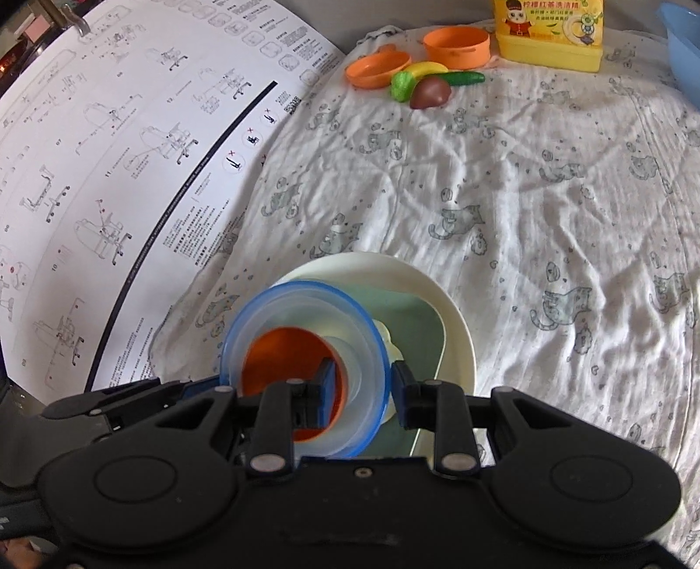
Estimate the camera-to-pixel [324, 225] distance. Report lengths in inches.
11.6
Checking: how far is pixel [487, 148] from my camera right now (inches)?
10.6
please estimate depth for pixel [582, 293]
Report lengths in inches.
7.5
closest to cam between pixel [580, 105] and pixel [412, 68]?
pixel [580, 105]
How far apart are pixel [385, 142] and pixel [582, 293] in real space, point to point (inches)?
9.5
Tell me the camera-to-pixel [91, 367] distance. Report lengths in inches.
11.4
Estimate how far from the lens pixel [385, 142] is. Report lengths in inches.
12.6
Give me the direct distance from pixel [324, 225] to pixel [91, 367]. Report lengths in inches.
13.4
